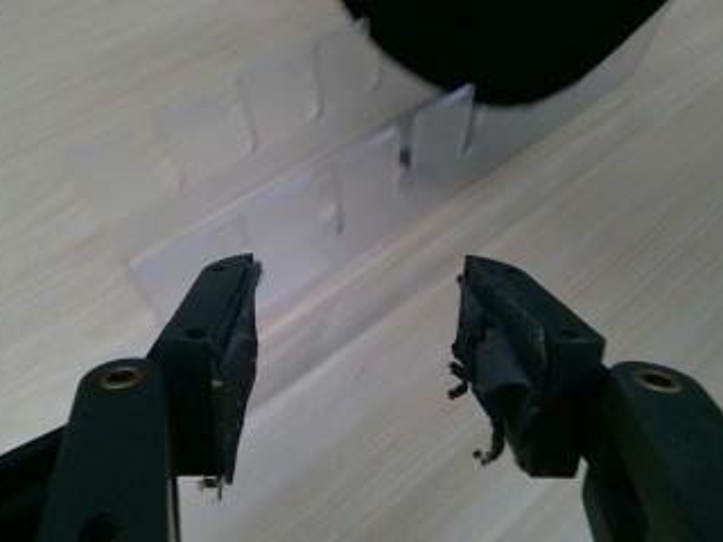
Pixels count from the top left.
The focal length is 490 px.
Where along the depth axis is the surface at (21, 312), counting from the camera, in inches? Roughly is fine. Close to 8 in.
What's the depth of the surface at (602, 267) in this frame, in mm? The surface at (602, 267) sits about 234 mm away.
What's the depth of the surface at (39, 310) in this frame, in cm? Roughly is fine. Roughly 21 cm.
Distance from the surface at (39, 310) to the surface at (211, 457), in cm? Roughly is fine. The distance is about 19 cm.
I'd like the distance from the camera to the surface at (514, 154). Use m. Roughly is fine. I'd say 0.27 m.
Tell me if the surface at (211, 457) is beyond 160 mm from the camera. No.
